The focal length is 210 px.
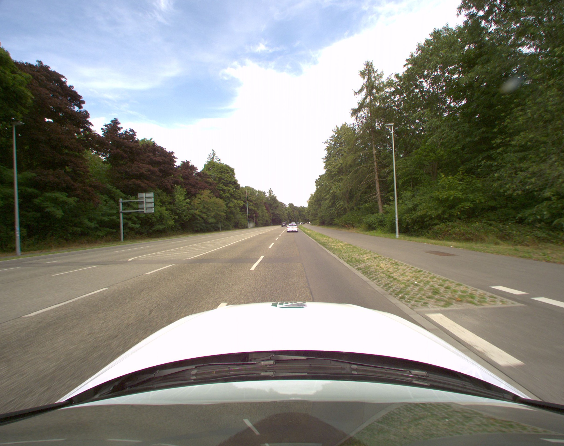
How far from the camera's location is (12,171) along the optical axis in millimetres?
14939

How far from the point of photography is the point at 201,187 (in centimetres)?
4127

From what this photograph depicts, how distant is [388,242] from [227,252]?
10169 millimetres

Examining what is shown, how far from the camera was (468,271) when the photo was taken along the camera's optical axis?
19.1 feet

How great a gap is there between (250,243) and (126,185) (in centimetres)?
1937

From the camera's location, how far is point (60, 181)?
642 inches

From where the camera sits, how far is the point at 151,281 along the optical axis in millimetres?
5766

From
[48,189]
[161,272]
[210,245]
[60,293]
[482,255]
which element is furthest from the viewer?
[48,189]

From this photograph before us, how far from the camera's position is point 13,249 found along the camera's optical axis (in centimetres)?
1517

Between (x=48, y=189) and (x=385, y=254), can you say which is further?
(x=48, y=189)

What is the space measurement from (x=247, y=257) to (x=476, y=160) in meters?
17.2

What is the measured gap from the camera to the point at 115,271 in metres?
7.11

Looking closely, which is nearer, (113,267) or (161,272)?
(161,272)

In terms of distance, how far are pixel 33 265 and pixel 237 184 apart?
4988 cm

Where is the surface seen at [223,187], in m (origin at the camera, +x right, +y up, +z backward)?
(-16.16, 8.75, -54.23)

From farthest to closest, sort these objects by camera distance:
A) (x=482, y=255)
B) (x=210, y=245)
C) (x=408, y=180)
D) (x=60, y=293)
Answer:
(x=408, y=180) → (x=210, y=245) → (x=482, y=255) → (x=60, y=293)

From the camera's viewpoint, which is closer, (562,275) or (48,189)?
(562,275)

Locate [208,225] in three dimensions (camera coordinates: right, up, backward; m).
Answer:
(-16.33, -0.75, -44.26)

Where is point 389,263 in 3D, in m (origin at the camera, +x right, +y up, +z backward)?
(3.63, -1.43, -7.36)

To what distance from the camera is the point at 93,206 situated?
22.6m

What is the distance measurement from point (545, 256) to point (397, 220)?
9248 millimetres

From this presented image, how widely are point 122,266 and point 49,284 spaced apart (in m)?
2.33

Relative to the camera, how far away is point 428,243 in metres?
11.9
